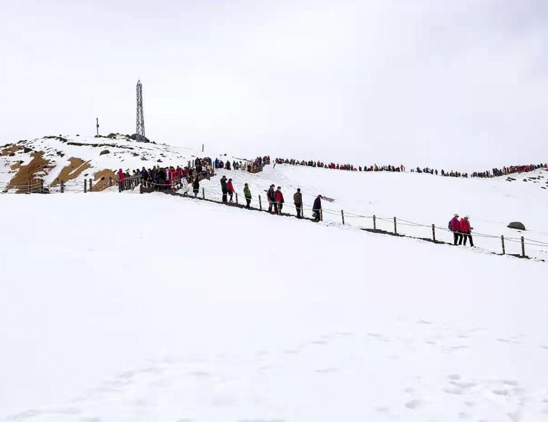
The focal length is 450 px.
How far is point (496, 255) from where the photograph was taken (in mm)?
17917

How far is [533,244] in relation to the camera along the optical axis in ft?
88.2

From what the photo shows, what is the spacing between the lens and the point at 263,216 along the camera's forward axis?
23604mm

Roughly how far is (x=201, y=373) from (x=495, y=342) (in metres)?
4.86

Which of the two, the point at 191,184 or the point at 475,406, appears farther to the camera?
the point at 191,184

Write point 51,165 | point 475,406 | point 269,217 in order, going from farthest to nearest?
point 51,165
point 269,217
point 475,406

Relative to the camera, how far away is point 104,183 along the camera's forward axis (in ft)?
130

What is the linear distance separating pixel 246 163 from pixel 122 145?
15.9 m

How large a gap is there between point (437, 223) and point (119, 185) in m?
23.1

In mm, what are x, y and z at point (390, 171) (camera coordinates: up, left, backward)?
(5025, -14505, -56377)

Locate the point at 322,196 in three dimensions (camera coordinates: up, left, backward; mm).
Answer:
(1302, -4192, -38730)

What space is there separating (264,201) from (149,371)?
26.1 m

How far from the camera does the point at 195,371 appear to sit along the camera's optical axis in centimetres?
575

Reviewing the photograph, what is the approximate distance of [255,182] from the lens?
127ft

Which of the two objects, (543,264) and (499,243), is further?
(499,243)

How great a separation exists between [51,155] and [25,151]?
20.6ft

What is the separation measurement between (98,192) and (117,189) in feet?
17.2

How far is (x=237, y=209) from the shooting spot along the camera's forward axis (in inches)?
997

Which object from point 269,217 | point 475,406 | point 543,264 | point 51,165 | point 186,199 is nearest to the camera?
point 475,406

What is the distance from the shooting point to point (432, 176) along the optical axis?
53464 mm

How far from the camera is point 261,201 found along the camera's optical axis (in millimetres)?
31797

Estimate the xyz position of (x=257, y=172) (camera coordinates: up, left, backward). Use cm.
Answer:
(387, 170, -4486)

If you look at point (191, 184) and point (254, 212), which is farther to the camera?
point (191, 184)
